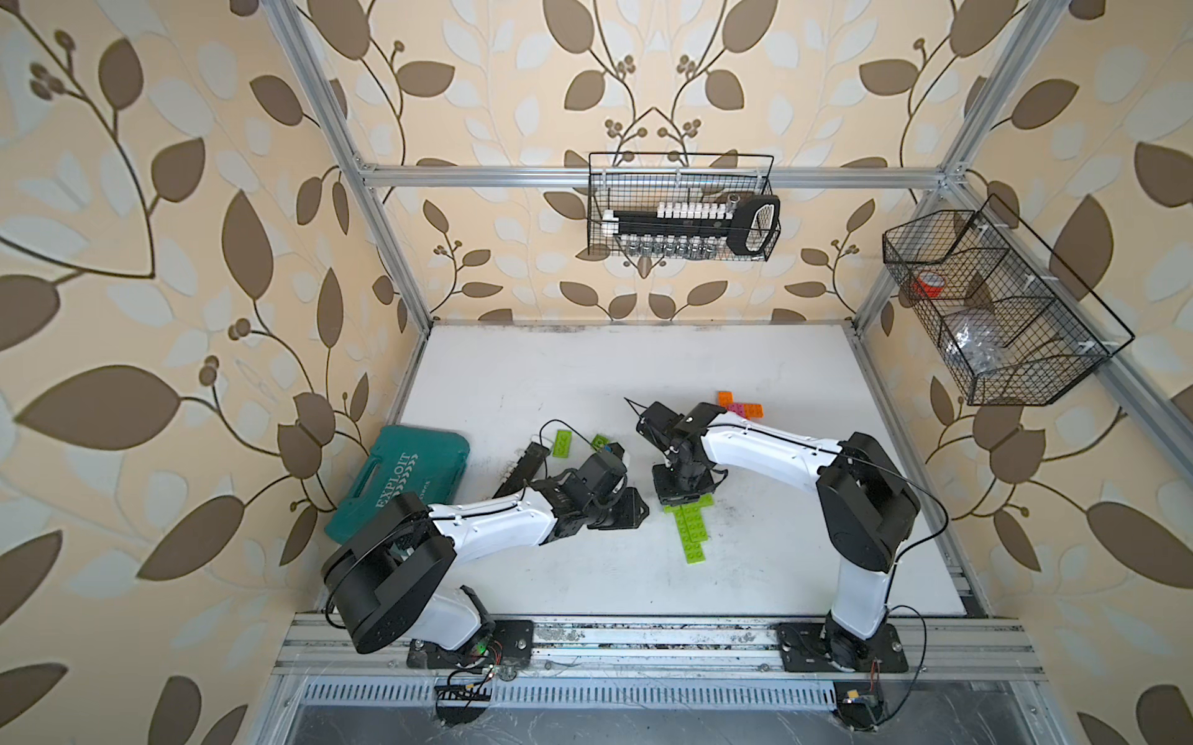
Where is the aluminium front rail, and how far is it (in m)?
(564, 649), 0.766 m
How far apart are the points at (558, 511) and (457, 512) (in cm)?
15.1
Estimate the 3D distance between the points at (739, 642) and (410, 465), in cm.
68.7
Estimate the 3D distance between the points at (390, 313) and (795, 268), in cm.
101.5
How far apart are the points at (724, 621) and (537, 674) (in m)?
0.321
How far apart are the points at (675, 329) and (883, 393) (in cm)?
54.3
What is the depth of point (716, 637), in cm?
76.7
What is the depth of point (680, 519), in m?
0.890
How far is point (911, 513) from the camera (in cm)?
51.1
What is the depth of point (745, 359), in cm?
114.5
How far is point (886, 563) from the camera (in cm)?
48.2
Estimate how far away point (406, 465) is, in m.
0.912
